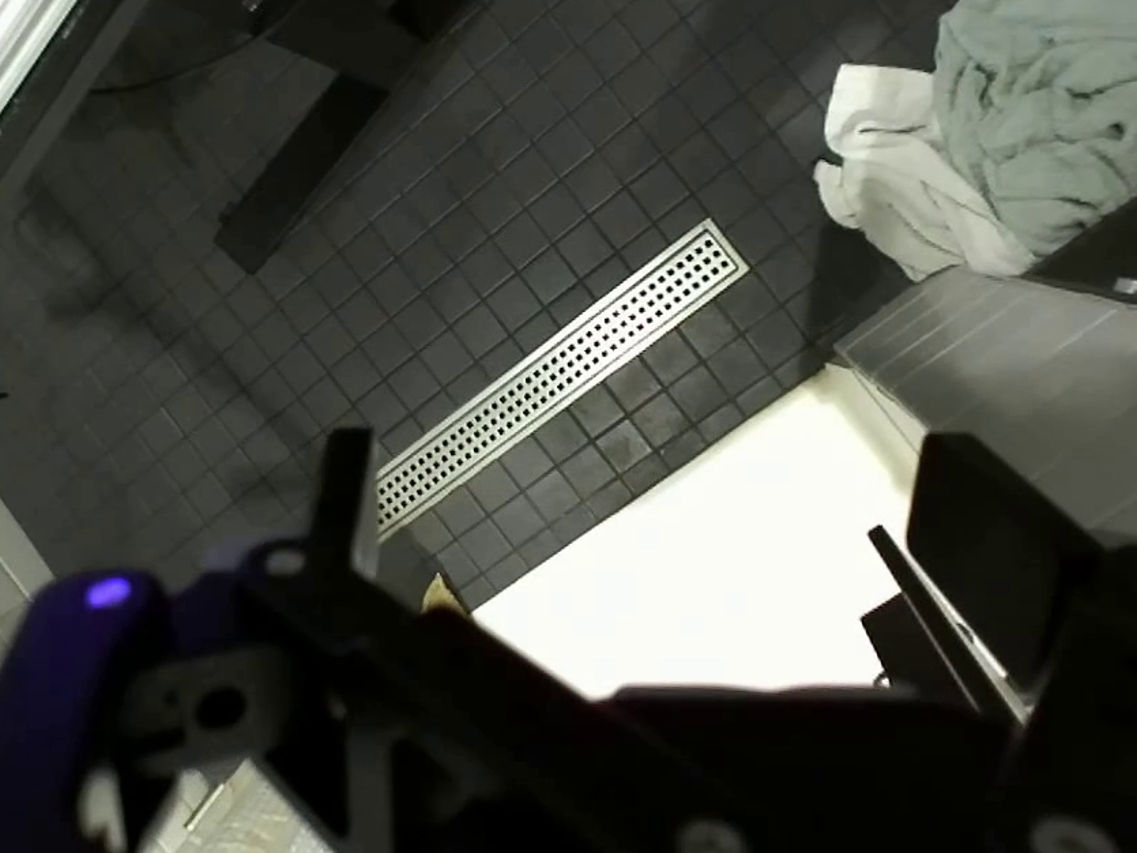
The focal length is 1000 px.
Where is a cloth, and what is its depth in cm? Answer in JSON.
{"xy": [895, 195], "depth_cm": 103.9}
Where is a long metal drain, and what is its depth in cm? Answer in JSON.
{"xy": [689, 273], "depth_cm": 113.6}
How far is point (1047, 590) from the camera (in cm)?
12.6
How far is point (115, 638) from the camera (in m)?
0.100
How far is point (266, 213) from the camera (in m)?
1.210
